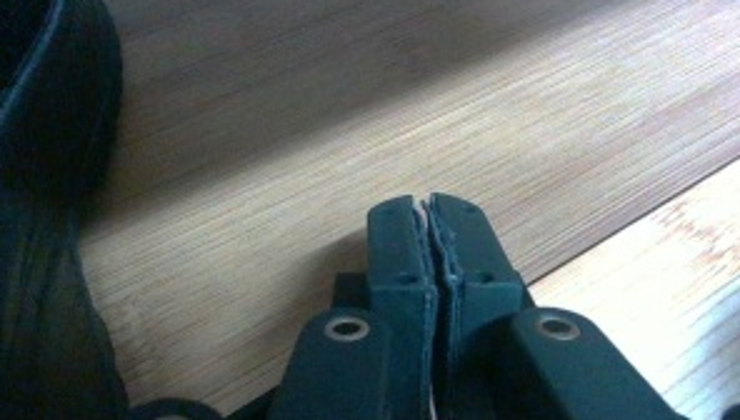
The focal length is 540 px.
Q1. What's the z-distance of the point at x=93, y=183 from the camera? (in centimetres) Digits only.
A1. 13.1

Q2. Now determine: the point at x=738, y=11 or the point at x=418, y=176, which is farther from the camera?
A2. point at x=738, y=11

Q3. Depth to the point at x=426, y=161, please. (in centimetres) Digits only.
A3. 13.3

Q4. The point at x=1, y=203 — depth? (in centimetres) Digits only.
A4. 9.2

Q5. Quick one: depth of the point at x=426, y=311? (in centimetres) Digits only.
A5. 7.4

